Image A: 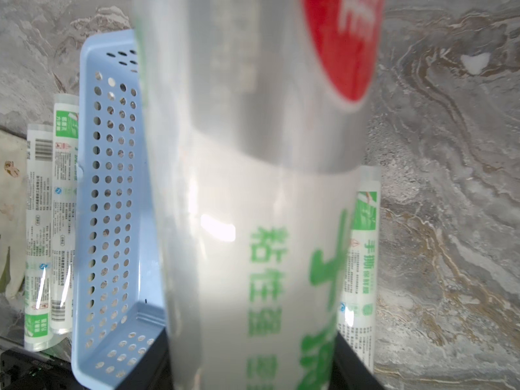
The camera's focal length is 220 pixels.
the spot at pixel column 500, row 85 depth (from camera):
206 millimeters
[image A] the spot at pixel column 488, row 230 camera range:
210 millimeters
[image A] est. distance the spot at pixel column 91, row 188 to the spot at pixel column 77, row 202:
19 millimeters
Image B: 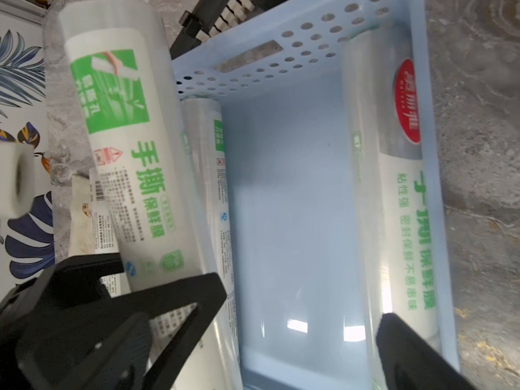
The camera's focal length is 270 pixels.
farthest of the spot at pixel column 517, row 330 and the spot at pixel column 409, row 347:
the spot at pixel column 517, row 330
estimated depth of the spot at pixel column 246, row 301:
304 millimeters
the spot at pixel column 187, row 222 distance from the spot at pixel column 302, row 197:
139 millimeters
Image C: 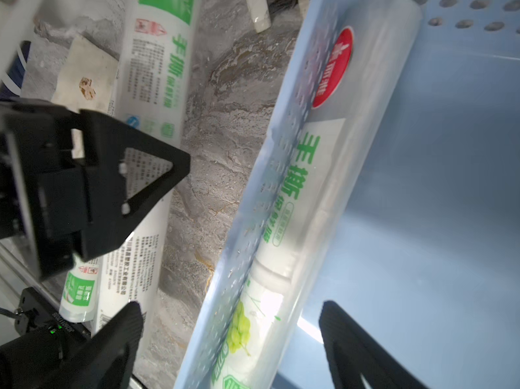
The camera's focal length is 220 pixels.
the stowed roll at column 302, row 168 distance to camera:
157 millimeters
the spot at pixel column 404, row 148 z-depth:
181 millimeters
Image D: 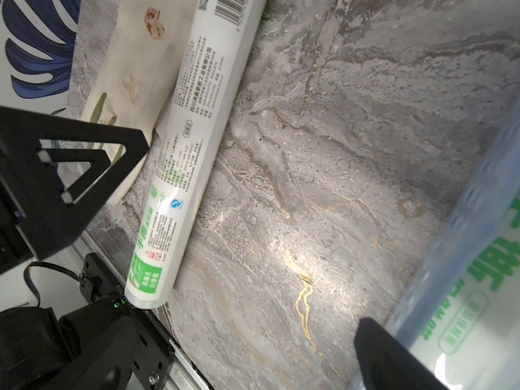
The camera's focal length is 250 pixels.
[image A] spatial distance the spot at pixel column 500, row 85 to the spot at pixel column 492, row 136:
44 millimeters
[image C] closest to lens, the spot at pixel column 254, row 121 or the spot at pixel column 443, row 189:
the spot at pixel column 443, row 189
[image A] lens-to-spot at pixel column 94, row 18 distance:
314 millimeters
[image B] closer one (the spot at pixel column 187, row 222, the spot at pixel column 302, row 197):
the spot at pixel column 187, row 222
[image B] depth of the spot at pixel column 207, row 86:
264 millimeters
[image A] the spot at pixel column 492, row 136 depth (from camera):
208 millimeters
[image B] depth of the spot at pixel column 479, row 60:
178 millimeters
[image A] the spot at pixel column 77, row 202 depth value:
226 millimeters
